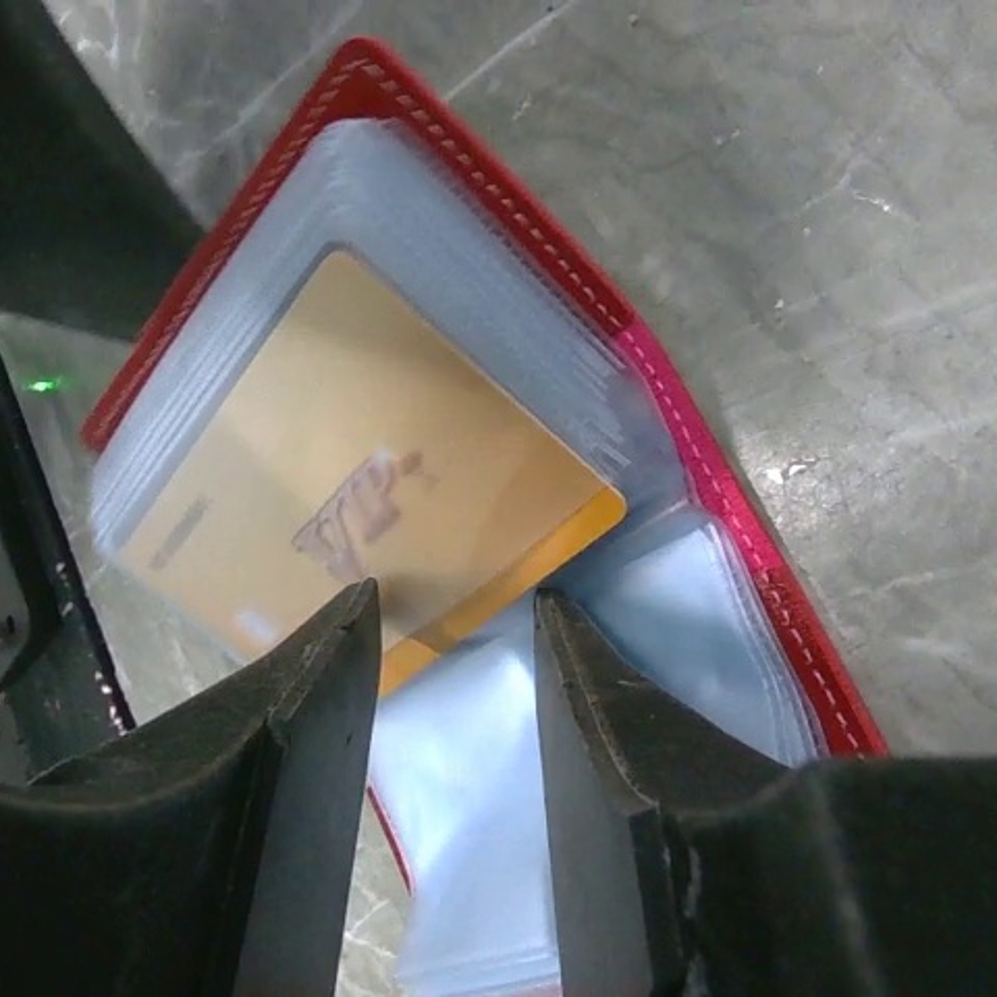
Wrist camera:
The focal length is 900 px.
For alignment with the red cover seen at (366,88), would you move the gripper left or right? left
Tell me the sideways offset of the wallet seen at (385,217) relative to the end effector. About 0.4 inches to the left, I think.
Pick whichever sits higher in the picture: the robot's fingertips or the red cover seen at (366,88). The red cover seen at (366,88) is higher in the picture.
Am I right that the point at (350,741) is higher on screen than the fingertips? No.
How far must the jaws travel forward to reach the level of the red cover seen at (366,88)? Close to 1.9 inches.
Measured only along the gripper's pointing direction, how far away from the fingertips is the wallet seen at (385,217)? 1.2 inches.
